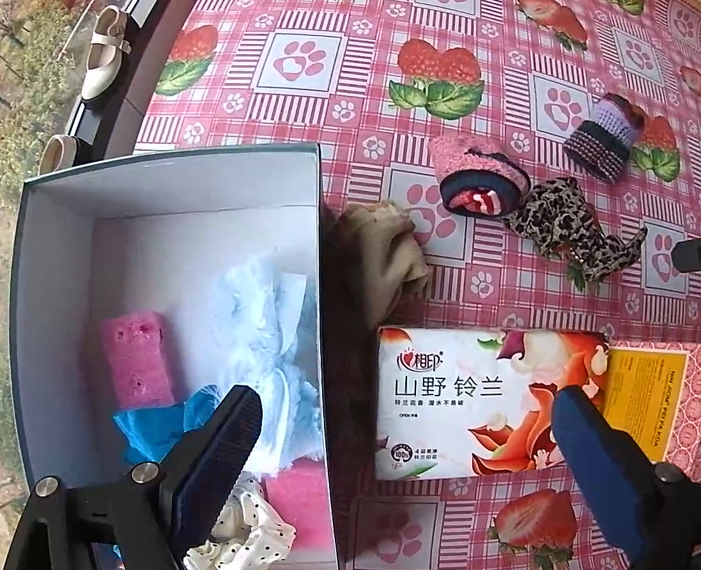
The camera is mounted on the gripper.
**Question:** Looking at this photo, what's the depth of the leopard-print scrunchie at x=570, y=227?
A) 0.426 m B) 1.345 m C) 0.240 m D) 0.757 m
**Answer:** C

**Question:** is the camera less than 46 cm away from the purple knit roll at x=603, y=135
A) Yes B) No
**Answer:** A

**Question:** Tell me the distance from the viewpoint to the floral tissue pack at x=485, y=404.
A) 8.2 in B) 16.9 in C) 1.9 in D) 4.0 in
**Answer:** A

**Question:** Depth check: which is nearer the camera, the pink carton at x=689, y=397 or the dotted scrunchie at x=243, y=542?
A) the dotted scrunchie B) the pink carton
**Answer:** B

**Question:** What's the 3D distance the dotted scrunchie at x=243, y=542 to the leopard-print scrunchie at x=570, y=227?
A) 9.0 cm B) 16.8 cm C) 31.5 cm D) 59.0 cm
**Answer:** C

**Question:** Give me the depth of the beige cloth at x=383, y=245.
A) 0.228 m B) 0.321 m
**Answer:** A

